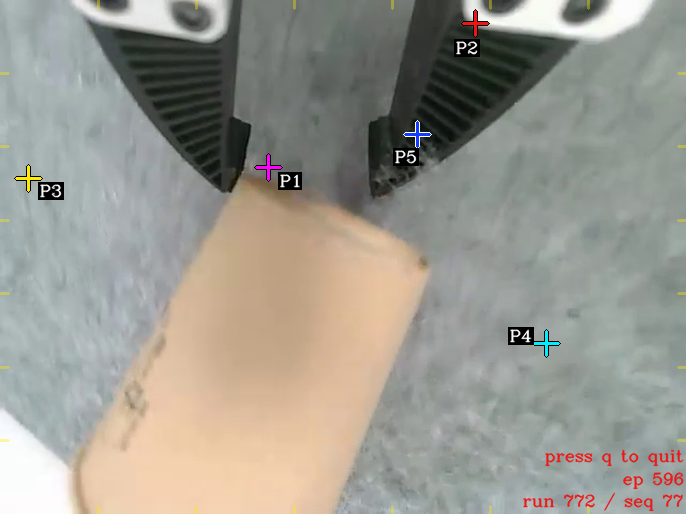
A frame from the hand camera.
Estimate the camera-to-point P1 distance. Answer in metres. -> 0.163m
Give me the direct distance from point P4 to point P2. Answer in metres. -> 0.094m
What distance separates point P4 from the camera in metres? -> 0.136m
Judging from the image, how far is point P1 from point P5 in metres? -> 0.072m
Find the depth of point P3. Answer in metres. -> 0.216m
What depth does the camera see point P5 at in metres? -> 0.104m
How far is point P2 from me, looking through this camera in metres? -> 0.074m
